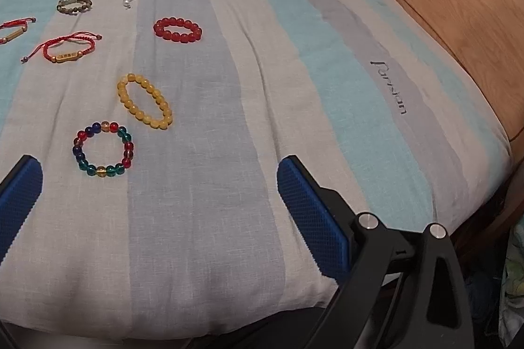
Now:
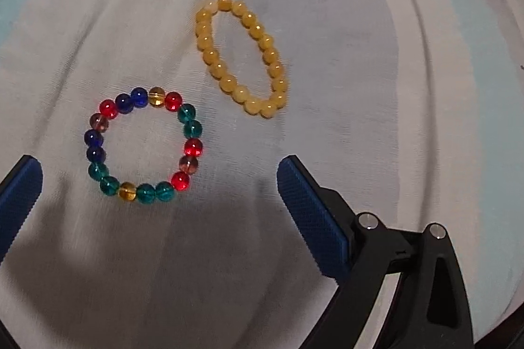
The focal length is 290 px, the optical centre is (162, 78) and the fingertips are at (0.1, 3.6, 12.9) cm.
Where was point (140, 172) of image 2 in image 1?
[105, 162]
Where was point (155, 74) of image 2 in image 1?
[103, 116]
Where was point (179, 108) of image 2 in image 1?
[118, 130]
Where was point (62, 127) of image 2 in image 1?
[59, 149]
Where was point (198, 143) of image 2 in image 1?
[131, 144]
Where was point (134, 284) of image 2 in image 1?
[117, 218]
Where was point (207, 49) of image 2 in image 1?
[126, 101]
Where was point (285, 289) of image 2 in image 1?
[201, 206]
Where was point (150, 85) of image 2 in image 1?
[101, 121]
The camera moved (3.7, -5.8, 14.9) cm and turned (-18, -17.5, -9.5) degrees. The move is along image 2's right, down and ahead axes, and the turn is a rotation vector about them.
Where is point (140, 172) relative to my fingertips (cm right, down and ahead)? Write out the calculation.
In image 1: (105, 162)
Lens distortion: small
Corrected for the turn = (105, 162) rotated by (18, 17.5, 9.5) degrees = (190, 65)
Shift in y = 65 − 172 = -107 px
Pixels from centre = 65 − 78 = -13 px
Depth = (focal length × move down − pixels from centre × move ahead) / shift = (290 × (-5.8) − (-13) × 14.9) / (-107) = (-1682 − (-193.7)) / (-107) = -1488.3 / (-107) = 13.9 cm
Right of the camera ≈ -1.1 cm
Down from the camera ≈ 4.7 cm
From the fingertips = (right, down, depth) − fingertips = (-1.1, 4.7, 13.9) − (0.1, 3.6, 12.9) = (-1.2, 1.1, 1.0) cm
Is that point where the fingertips would close? maybe
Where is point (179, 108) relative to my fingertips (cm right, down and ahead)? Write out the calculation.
In image 1: (118, 130)
Lens distortion: small
Corrected for the turn = (118, 130) rotated by (18, 17.5, 9.5) degrees = (207, 37)
Shift in y = 37 − 108 = -71 px
Pixels from centre = 37 − 78 = -41 px
Depth = (focal length × move down − pixels from centre × move ahead) / shift = (290 × (-5.8) − (-41) × 14.9) / (-71) = (-1682 − (-610.9)) / (-71) = -1071.1 / (-71) = 15.1 cm
Right of the camera = (x − centre x) × depth / focal length = (179 − 162) × 15.1 / 290 = 0.9 cm
Down from the camera = (y − centre y) × depth / focal length = (108 − 78) × 15.1 / 290 = 1.6 cm
From the fingertips = (right, down, depth) − fingertips = (0.9, 1.6, 15.1) − (0.1, 3.6, 12.9) = (0.8, -2.0, 2.2) cm
Is that point where the fingertips would close? no
